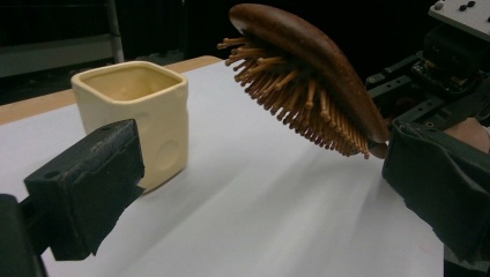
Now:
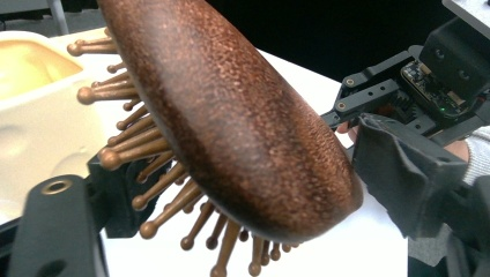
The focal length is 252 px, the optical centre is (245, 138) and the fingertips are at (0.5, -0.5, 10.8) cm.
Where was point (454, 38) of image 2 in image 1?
[443, 36]
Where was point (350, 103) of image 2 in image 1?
[374, 93]
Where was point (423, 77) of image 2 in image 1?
[429, 70]
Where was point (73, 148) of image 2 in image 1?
[170, 136]
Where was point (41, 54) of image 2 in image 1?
[148, 76]
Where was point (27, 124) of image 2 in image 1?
[151, 112]
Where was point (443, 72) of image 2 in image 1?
[441, 61]
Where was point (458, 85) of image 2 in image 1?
[455, 69]
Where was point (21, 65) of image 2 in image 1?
[135, 83]
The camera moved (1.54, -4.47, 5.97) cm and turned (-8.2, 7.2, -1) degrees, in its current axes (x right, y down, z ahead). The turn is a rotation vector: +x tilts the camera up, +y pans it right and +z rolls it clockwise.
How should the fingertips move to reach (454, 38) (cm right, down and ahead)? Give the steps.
Match in image 1: (443, 36)
Lens distortion: small
Corrected for the turn = (443, 36) rotated by (8.2, -7.2, 1) degrees = (409, 6)
Shift in x = 409 - 454 = -45 px
Pixels from centre = 409 - 245 = 164 px
Depth = (focal length * move right - pixels from centre * move ahead) / shift = (252 * 1.54 - 164 * 5.97) / (-45) = (388.08 - 979.08) / (-45) = -591 / (-45) = 13.1 cm
Right of the camera ~ 11.0 cm
Down from the camera ~ -5.3 cm
Offset = (right, down, depth) - fingertips = (11.0, -5.3, 13.1) - (0.5, -0.5, 10.8) = (10.5, -4.8, 2.3) cm
Between the fingers? no
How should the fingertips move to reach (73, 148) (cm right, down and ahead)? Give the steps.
Match in image 1: (170, 136)
Lens distortion: small
Corrected for the turn = (170, 136) rotated by (8.2, -7.2, 1) degrees = (133, 97)
Shift in x = 133 - 73 = 60 px
Pixels from centre = 133 - 245 = -112 px
Depth = (focal length * move right - pixels from centre * move ahead) / shift = (252 * 1.54 - (-112) * 5.97) / 60 = (388.08 - (-668.64)) / 60 = 1056.72 / 60 = 17.6 cm
Right of the camera = (x - centre x) * depth / focal length = (73 - 245) * 17.6 / 252 = -12.0 cm
Down from the camera = (y - centre y) * depth / focal length = (148 - 138) * 17.6 / 252 = 0.7 cm
Offset = (right, down, depth) - fingertips = (-12.0, 0.7, 17.6) - (0.5, -0.5, 10.8) = (-12.5, 1.2, 6.8) cm
Between the fingers? no
